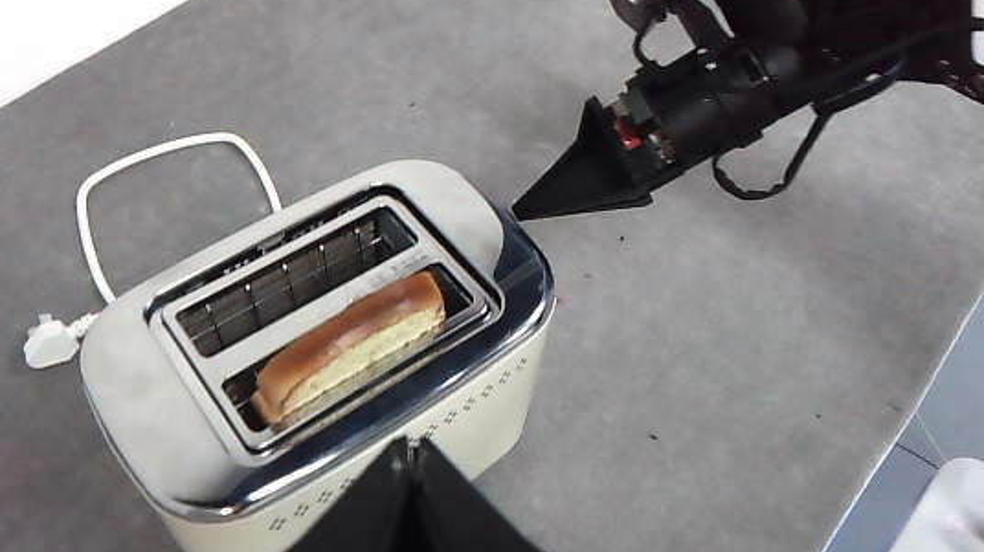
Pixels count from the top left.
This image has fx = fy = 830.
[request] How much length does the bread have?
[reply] 11 centimeters.
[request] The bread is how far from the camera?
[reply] 41 centimeters.
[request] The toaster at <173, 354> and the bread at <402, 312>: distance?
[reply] 12 centimeters.
